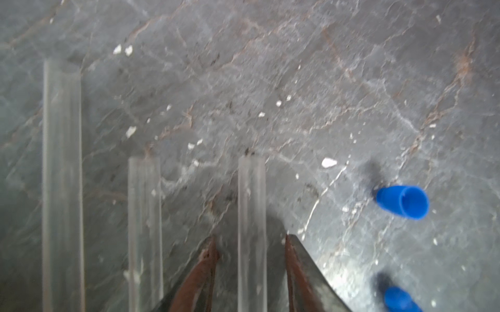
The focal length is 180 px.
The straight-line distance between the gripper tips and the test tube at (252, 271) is 13mm.
